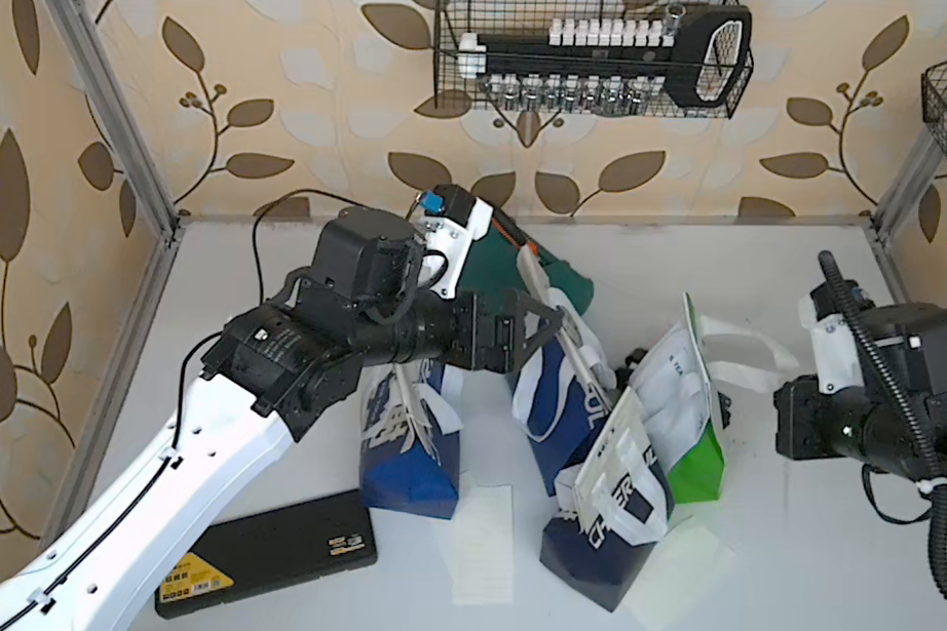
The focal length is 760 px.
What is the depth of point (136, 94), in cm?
108.6
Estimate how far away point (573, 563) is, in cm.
81.0
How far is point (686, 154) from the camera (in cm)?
115.9
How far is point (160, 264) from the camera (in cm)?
124.1
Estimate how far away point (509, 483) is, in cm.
93.3
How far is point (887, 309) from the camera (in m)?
0.551
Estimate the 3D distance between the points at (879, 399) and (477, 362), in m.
0.292
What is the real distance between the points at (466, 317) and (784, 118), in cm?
74.5
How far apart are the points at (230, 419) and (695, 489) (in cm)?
63.4
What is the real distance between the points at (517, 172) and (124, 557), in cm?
89.1
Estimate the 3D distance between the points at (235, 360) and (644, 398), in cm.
52.4
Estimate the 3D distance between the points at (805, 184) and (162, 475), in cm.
108.4
